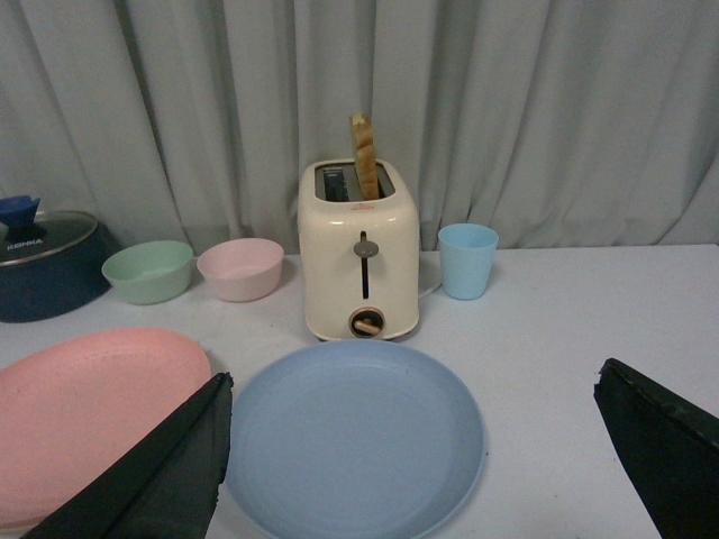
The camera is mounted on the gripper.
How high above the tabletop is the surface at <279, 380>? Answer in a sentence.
Its height is 1.6 centimeters.
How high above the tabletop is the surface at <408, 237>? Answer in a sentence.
Its height is 13.4 centimeters.
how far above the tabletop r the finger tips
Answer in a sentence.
The drop is 26.8 centimeters.
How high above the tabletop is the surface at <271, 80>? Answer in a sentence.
Its height is 26.7 centimeters.
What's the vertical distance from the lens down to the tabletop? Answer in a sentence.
The camera is at 33.9 centimeters.
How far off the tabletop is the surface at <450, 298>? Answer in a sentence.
Its height is 0.0 centimeters.
